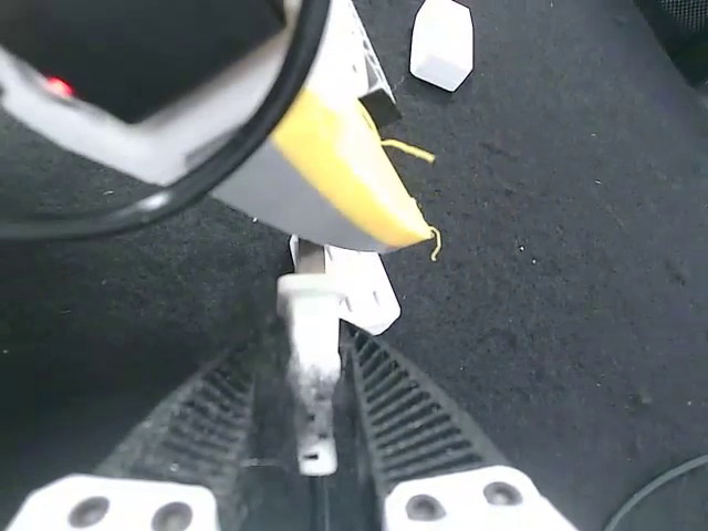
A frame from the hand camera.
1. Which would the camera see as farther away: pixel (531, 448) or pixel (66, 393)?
Pixel (531, 448) lies farther out.
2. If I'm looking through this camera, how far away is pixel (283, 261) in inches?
Looks like 7.9 inches.
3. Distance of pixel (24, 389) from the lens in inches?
Pixel (24, 389) sits about 6.0 inches away.
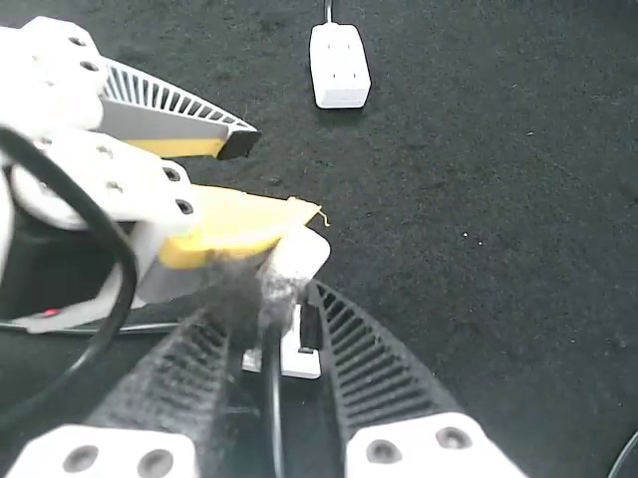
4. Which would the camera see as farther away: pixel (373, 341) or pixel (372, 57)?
Pixel (372, 57) lies farther out.
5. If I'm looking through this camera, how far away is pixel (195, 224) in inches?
Looks like 4.2 inches.
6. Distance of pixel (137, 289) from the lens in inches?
Pixel (137, 289) sits about 4.3 inches away.
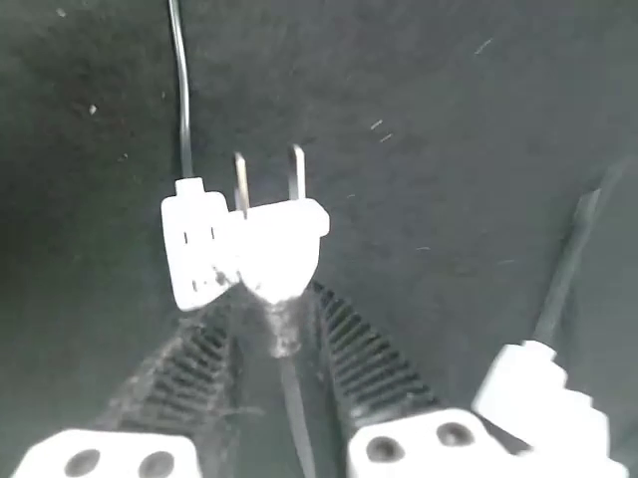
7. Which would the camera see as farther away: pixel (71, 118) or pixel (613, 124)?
Pixel (613, 124) lies farther out.
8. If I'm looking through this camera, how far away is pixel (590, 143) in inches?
Looks like 11.6 inches.
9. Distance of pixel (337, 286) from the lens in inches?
Pixel (337, 286) sits about 9.6 inches away.
